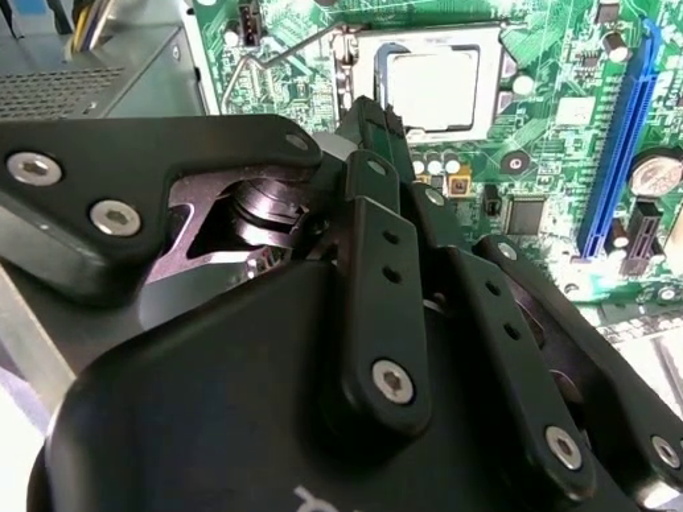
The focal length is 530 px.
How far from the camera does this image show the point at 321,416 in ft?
0.23

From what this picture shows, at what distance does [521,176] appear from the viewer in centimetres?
22.8

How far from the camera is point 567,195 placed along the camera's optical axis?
0.23 metres

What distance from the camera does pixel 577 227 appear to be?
9.67 inches

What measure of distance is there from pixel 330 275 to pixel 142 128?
4.3 cm

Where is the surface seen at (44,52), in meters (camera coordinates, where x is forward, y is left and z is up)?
(0.193, 0.114, 0.078)

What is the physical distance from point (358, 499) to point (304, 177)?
73mm

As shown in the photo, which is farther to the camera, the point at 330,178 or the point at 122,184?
the point at 330,178

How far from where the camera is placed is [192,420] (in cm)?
6.0

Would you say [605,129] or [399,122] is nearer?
[399,122]

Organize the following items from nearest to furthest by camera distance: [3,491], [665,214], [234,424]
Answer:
[234,424], [3,491], [665,214]

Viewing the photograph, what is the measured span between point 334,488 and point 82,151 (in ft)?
0.20

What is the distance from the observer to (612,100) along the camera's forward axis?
7.94 inches

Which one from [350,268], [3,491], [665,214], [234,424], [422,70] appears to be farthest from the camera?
[665,214]

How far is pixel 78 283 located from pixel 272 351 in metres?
0.03

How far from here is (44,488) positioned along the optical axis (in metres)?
0.05

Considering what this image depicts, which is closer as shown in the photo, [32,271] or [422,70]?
[32,271]

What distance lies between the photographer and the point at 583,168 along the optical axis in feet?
0.73

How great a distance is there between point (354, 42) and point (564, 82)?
82 mm

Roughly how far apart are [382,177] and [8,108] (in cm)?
12.2

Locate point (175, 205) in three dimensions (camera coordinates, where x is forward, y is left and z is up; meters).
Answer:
(0.097, 0.031, 0.010)

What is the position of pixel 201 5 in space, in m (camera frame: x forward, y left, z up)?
(0.188, 0.052, 0.093)

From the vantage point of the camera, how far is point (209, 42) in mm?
197
